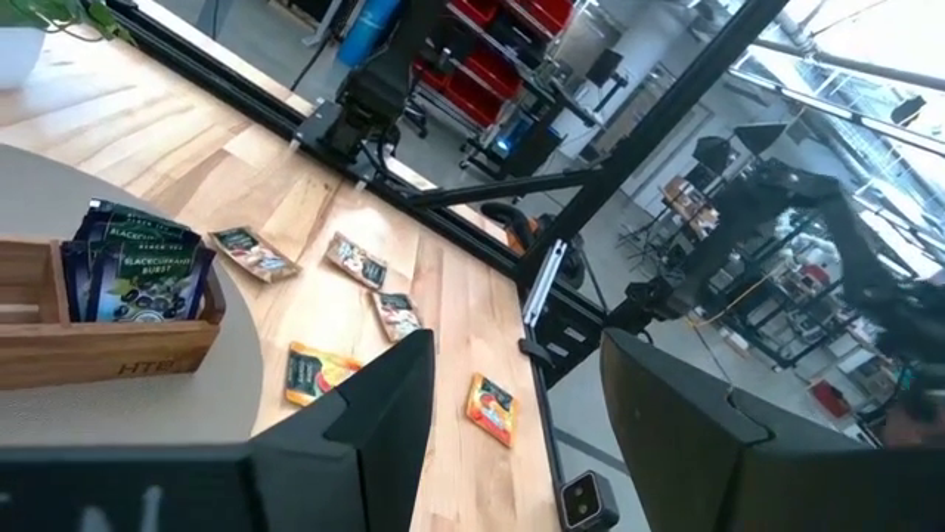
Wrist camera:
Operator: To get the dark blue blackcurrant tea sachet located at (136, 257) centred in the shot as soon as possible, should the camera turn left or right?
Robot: Left.
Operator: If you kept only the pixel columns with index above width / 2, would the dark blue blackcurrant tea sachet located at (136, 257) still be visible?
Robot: No.
